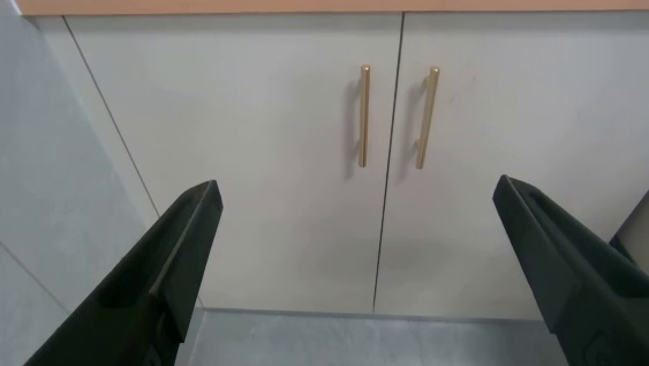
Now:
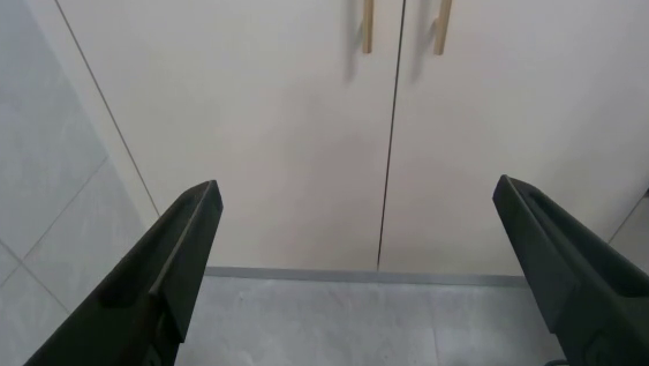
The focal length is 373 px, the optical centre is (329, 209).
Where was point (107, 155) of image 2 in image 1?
[143, 226]
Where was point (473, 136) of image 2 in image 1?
[451, 218]
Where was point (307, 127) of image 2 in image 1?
[313, 210]
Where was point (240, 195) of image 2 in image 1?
[255, 257]
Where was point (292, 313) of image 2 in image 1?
[297, 348]
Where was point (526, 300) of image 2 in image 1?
[505, 336]
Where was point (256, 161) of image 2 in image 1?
[269, 232]
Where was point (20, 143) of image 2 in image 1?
[82, 236]
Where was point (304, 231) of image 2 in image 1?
[309, 283]
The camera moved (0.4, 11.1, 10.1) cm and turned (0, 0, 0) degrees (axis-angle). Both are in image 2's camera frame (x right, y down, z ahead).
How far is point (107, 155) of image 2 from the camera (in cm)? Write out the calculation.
Same point in image 1: (143, 226)
Lens distortion: small
Without the rotation = (143, 226) rotated by (0, 0, 0) degrees = (143, 226)
Parallax in y = 226 - 155 = 71 px
Pixels from centre = 226 - 209 = 17 px
Depth = (focal length × move down - pixels from centre × move ahead) / parallax = (373 × 11.1 - 17 × 10.1) / 71 = (4140.3 - 171.7) / 71 = 3968.6 / 71 = 55.9 cm
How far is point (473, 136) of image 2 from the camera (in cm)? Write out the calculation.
Same point in image 1: (451, 218)
Lens distortion: small
Without the rotation = (451, 218) rotated by (0, 0, 0) degrees = (451, 218)
Parallax in y = 218 - 136 = 82 px
Pixels from centre = 218 - 209 = 9 px
Depth = (focal length × move down - pixels from centre × move ahead) / parallax = (373 × 11.1 - 9 × 10.1) / 82 = (4140.3 - 90.9) / 82 = 4049.4 / 82 = 49.4 cm
